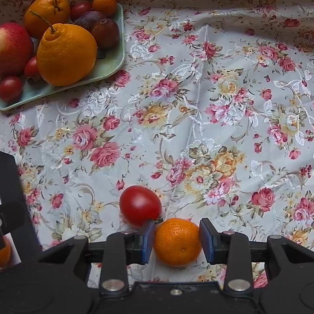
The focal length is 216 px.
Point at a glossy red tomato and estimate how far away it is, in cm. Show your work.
Location: (140, 206)
Opposite edges: (125, 221), (153, 192)
Apparent size = √((153 − 125)² + (221 − 192)²) = 40 px
Actual size ≈ 3.3 cm
Depth = focal length × actual size / apparent size = 216 × 3.3 / 40 = 17.8 cm
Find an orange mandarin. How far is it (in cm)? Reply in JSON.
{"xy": [178, 241], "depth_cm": 15.3}
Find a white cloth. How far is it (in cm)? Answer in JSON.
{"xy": [229, 112], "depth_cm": 20.6}
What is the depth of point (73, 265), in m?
0.064
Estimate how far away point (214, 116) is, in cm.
20.4
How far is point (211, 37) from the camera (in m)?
0.222
